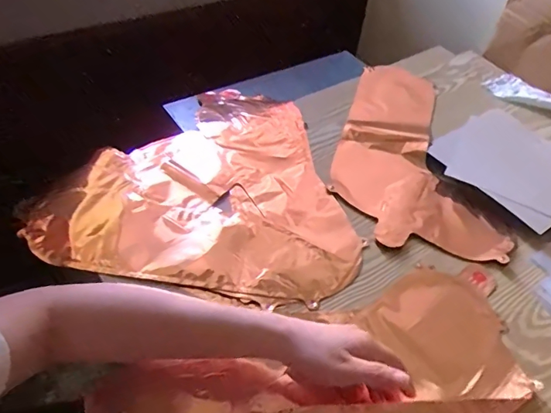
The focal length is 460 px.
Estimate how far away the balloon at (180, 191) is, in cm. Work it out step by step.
Endpoints: (21, 204), (358, 272)
Physical size ≈ 47.6 cm
Apparent size = √((358 − 21)² + (272 − 204)²) = 344 px
Distance from the camera = focal length × physical size ÷ apparent size = 460 × 47.6 ÷ 344 = 63.7 cm
